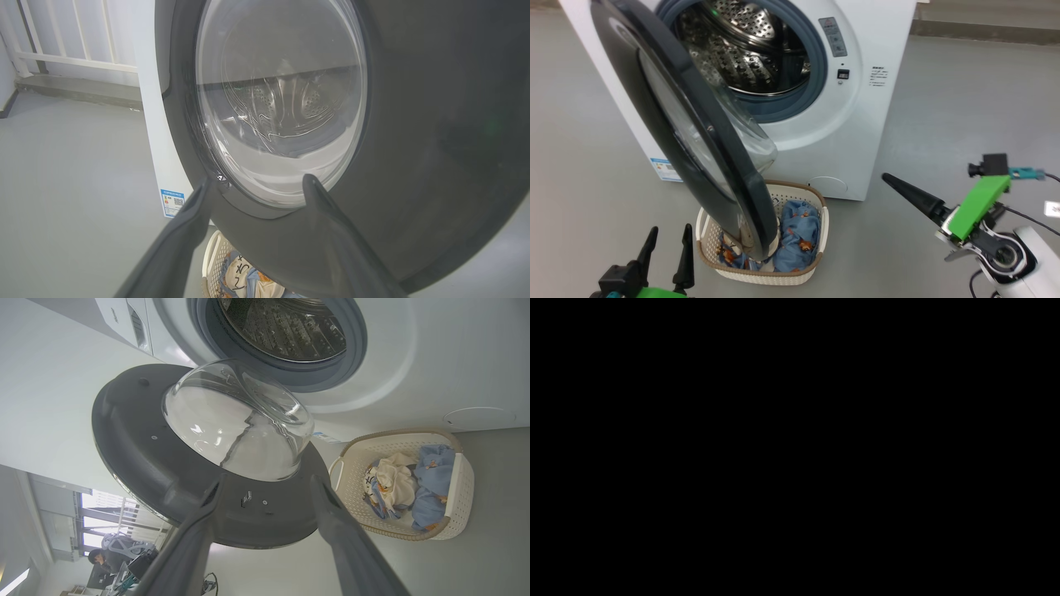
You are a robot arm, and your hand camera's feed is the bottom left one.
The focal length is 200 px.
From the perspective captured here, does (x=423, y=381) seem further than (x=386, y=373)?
No

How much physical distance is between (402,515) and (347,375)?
376 mm

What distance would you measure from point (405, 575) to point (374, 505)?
0.19 meters

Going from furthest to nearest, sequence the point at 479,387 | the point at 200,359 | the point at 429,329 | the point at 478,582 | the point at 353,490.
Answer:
the point at 353,490 > the point at 200,359 > the point at 478,582 > the point at 479,387 > the point at 429,329

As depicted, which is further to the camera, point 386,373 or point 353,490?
point 353,490

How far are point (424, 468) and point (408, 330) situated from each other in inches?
10.58

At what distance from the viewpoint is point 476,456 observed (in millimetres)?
425

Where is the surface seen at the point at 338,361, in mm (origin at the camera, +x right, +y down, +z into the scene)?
(154, -209, 414)

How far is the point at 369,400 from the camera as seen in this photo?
44.9 centimetres

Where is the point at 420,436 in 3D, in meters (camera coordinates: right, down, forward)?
(0.340, -0.058, 0.434)

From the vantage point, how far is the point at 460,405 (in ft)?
1.18

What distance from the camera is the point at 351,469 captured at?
60.9 centimetres

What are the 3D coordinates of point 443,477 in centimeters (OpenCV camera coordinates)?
(34.1, 2.8, 37.6)

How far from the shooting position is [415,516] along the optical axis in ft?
1.50

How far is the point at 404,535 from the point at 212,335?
0.57m

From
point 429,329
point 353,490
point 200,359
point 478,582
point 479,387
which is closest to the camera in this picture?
point 429,329

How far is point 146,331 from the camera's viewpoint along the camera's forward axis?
47.5 centimetres

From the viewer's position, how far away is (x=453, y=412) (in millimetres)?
381

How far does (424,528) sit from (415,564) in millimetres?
97

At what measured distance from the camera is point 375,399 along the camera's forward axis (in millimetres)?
432

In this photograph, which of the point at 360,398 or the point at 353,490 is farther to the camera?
the point at 353,490

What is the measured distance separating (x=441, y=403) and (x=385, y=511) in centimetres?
29.0

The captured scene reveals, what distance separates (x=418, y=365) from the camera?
11.91 inches
